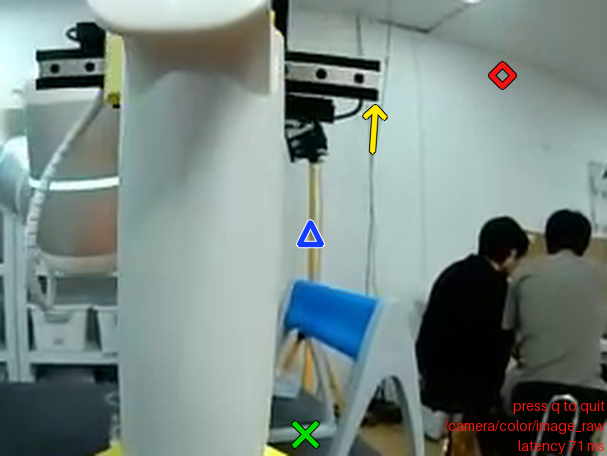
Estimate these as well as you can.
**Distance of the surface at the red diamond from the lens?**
3.54 m

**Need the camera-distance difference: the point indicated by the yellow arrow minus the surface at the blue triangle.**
0.63 m

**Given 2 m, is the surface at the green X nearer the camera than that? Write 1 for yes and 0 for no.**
1

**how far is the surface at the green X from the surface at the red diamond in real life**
3.62 m

